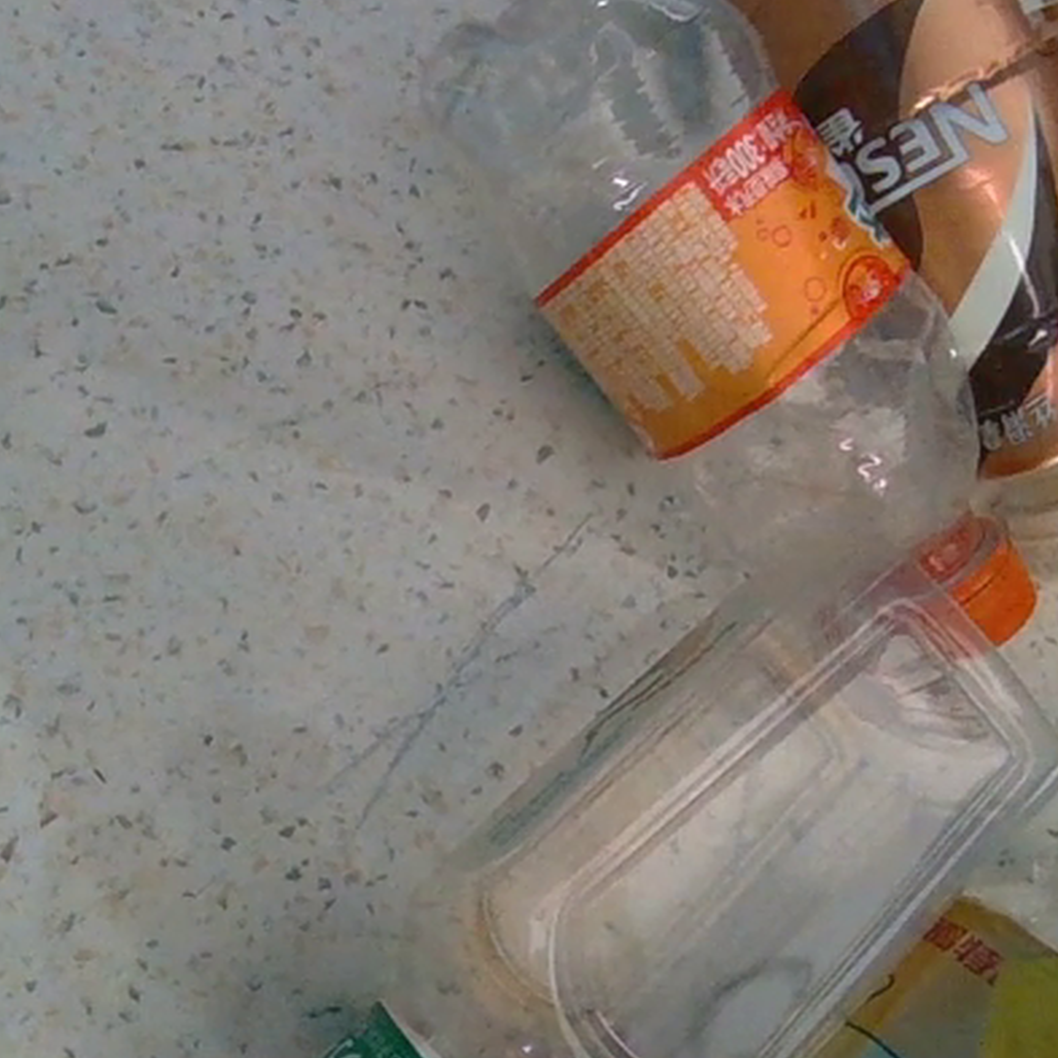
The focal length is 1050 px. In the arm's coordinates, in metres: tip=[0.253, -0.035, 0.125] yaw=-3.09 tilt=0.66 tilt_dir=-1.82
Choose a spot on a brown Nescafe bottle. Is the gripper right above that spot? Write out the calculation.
Brown Nescafe bottle: pixel (948, 162)
Spot straight below the gripper: (338, 884)
Offset right in the picture ≈ 0.106 m
Offset up in the picture ≈ 0.134 m
Picture right, in the arm's axes = (cos(yaw), sin(yaw)) = (cos(-3.09), sin(-3.09)) = (-0.999, -0.052)
Picture up, in the arm's axes = (-sin(yaw), cos(yaw)) = (0.052, -0.999)
Move = offset right × picture right + offset up × picture up = 0.106 × (-0.999, -0.052) + 0.134 × (0.052, -0.999) = (-0.099, -0.139) m
New position = tip + move = (0.253, -0.035) + (-0.099, -0.139) = (0.154, -0.174) m
Length of the move = √((-0.099)² + (-0.139)²) = 0.171 m
Lined up (within 0.02 m)? 0.171 ≥ 0.02, so no
